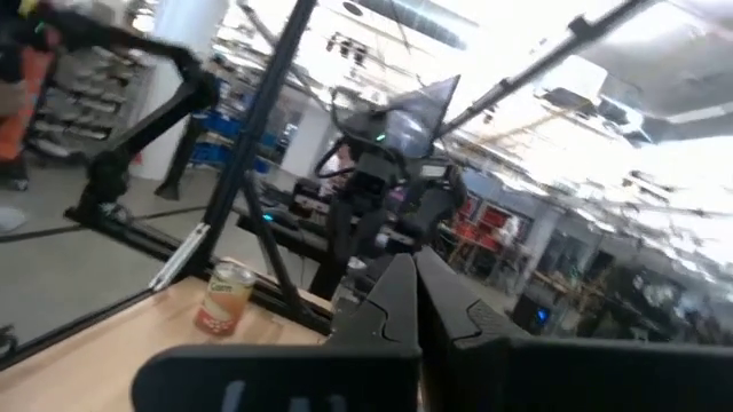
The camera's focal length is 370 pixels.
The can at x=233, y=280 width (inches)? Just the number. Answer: 2.5
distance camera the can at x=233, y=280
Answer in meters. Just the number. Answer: 0.584
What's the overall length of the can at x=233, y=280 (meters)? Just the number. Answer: 0.113
